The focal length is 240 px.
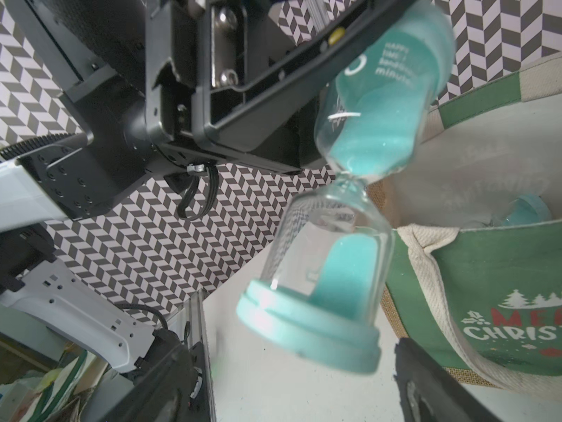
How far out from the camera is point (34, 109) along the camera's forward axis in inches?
19.26

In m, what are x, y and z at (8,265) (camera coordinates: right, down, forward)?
(-0.343, 0.064, 0.282)

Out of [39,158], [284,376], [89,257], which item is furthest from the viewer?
[89,257]

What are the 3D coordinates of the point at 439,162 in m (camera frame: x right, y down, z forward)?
(0.205, -0.058, 0.316)

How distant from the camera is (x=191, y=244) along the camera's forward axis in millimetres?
704

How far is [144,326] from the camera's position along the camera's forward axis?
40.4cm

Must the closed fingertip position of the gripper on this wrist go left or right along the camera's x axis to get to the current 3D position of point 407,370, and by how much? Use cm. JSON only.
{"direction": "right", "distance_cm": 3.7}

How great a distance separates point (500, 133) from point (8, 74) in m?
0.834

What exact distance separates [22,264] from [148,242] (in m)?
0.357

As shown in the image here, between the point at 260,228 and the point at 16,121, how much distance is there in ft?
2.027

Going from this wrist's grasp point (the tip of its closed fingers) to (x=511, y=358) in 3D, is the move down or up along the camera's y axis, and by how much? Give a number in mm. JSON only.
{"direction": "down", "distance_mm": 63}

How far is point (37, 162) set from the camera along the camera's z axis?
171mm

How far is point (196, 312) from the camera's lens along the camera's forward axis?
2.059 ft

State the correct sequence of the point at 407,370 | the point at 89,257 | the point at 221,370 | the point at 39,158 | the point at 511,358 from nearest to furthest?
the point at 407,370 → the point at 39,158 → the point at 511,358 → the point at 221,370 → the point at 89,257

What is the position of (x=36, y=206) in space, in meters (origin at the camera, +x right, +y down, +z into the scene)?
(-0.203, -0.003, 0.188)

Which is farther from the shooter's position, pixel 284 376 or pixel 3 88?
pixel 3 88

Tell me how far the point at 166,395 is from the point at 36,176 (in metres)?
0.194

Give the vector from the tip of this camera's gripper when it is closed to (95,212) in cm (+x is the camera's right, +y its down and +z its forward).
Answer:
(-14.5, -5.3, 8.3)

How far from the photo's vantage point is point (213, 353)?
50.6 centimetres

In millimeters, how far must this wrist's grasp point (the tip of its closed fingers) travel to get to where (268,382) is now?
376

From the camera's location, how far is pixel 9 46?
1.487 feet

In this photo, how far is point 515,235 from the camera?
133 mm

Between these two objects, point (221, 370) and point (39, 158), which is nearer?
point (39, 158)

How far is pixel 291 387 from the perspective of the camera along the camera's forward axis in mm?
370

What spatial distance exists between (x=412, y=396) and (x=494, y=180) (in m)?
0.331

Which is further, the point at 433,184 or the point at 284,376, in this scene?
the point at 284,376

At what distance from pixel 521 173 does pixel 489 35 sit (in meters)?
0.265
